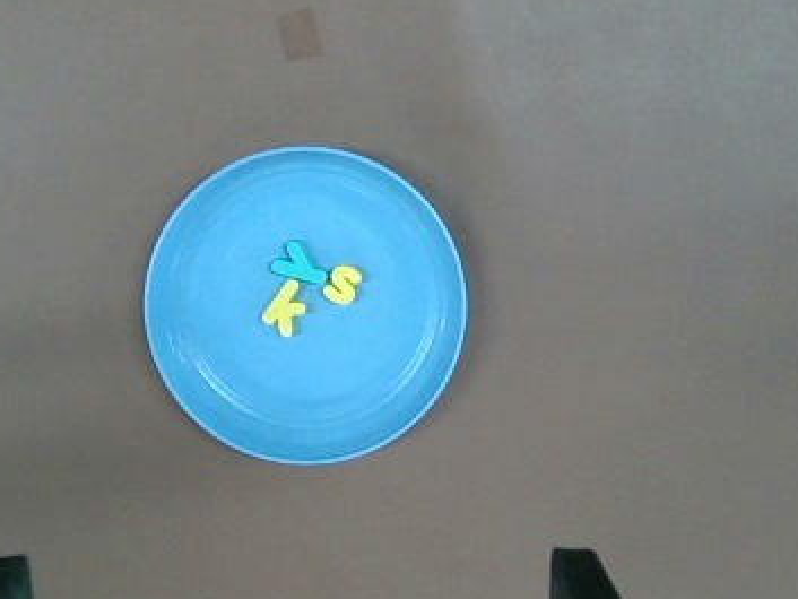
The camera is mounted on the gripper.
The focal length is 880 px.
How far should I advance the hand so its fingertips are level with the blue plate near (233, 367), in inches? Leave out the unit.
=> 15.3
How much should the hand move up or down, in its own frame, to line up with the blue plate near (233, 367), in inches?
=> 2.1 down
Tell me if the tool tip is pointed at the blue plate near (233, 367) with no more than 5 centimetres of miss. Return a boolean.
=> false
